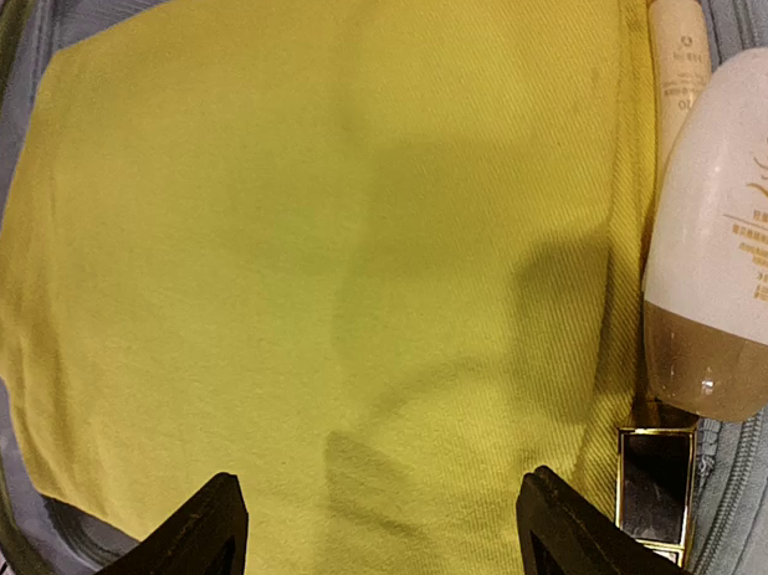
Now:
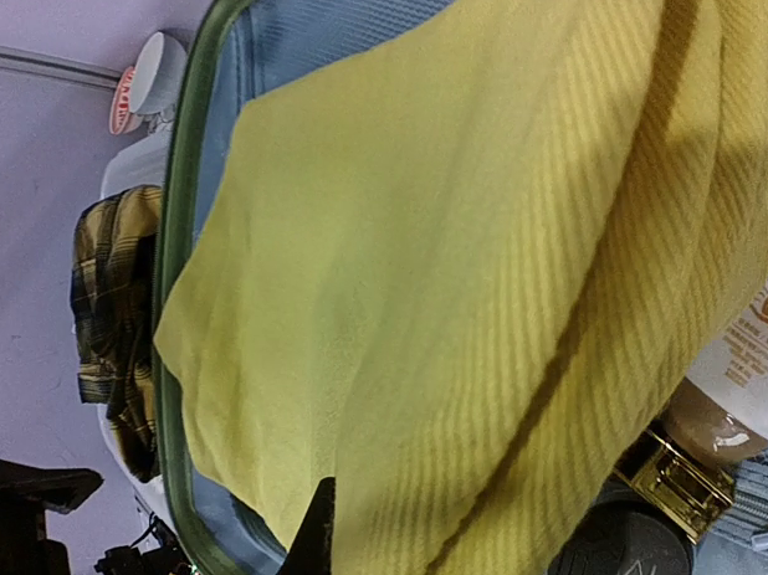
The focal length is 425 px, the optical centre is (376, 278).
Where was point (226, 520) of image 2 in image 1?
[47, 534]
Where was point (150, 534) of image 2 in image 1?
[10, 571]
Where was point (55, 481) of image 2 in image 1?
moved
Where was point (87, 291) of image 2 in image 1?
out of view
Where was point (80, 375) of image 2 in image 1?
out of view
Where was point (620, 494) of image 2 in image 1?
moved
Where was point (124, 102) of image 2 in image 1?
out of view
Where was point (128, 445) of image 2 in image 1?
out of view
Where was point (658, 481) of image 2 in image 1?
moved
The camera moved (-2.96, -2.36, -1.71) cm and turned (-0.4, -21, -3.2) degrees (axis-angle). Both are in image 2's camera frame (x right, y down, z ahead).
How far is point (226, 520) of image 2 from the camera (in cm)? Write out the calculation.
Same point in image 1: (47, 534)
Lens distortion: too large to triangulate
Depth ≈ 24.8 cm
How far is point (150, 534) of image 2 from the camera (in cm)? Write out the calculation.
Same point in image 1: (10, 571)
Lens distortion: too large to triangulate
Depth ≈ 58.8 cm
